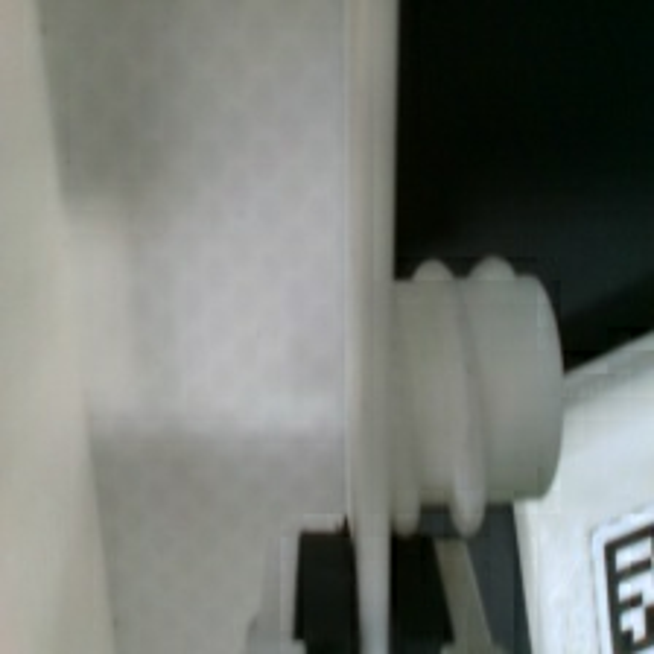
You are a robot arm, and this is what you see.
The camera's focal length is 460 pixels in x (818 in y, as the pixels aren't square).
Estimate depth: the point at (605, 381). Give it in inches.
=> about 3.8 in
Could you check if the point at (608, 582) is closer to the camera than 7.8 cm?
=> nope
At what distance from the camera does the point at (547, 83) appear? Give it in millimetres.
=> about 93 mm
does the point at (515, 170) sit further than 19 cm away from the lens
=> nope
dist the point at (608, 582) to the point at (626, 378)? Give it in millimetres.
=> about 26 mm
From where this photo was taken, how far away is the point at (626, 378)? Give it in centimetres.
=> about 9.5 cm
